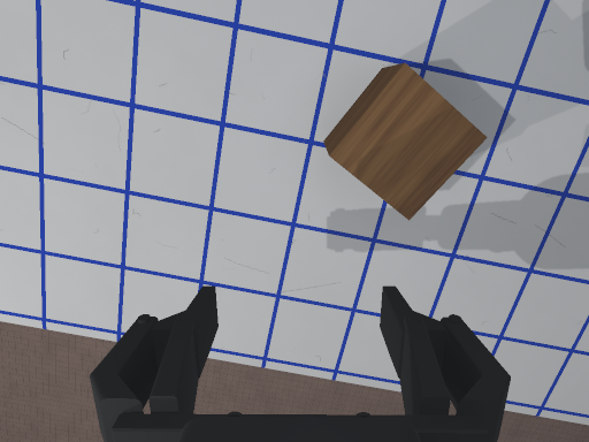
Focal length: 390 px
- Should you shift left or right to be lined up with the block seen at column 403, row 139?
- Right.
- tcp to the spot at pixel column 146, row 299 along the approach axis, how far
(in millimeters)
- About 92 millimeters.
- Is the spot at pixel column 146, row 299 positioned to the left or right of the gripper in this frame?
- Left.
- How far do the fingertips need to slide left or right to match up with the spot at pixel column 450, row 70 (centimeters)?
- 8.9 centimeters right.
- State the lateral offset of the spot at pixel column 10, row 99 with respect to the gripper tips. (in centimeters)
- 17.7 centimeters left.
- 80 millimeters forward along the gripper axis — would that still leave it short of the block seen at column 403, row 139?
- No.
